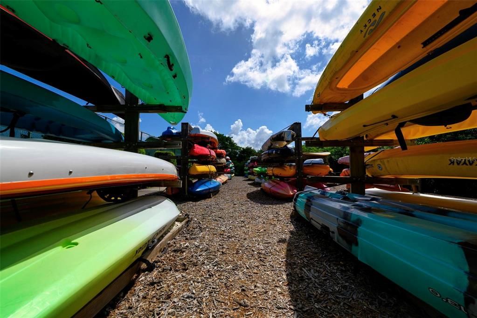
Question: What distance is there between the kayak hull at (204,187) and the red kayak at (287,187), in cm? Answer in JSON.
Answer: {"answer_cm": 194.1}

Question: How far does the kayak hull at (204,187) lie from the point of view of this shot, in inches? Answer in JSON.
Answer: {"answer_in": 189.0}

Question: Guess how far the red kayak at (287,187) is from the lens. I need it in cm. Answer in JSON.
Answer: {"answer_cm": 460.8}

